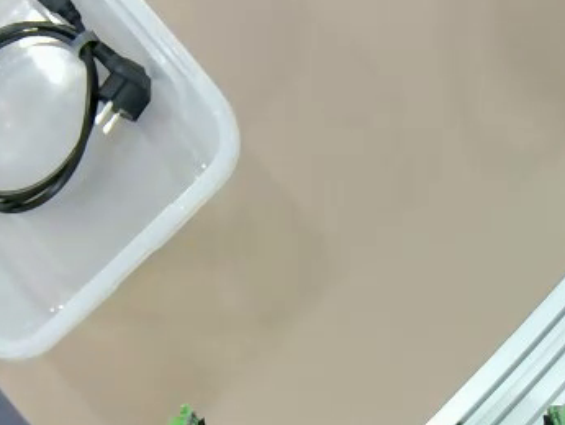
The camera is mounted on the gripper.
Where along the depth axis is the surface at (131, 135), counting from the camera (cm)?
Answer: Around 44.4 cm.
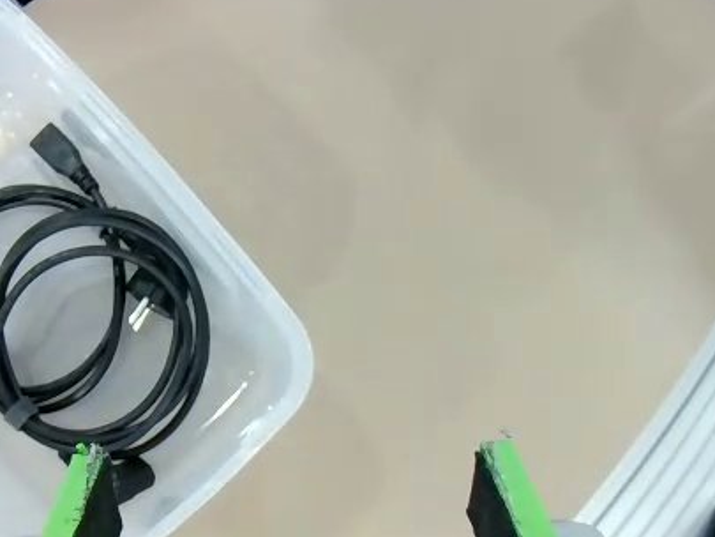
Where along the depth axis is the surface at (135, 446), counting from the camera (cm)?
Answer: Around 37.2 cm.
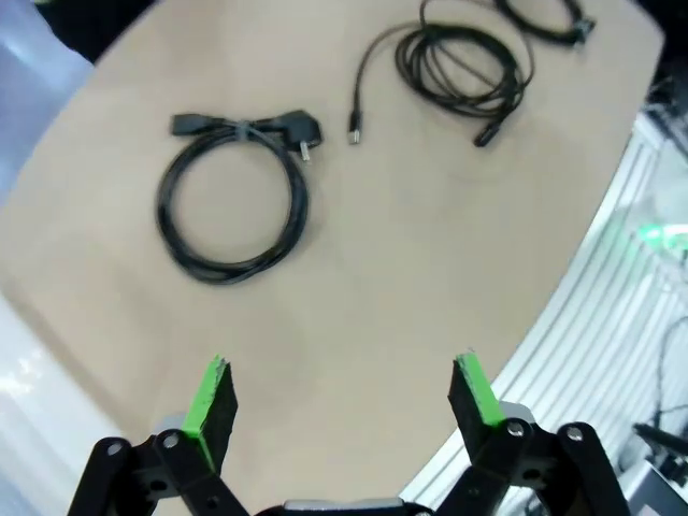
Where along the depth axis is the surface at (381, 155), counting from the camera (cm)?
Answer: Around 38.2 cm.
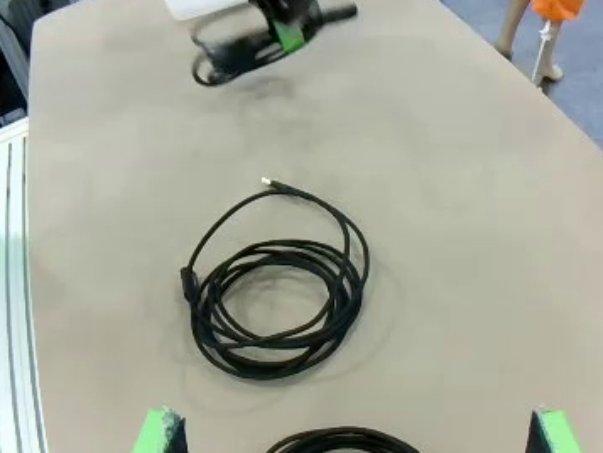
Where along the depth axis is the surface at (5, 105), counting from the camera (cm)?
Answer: Around 228.2 cm.
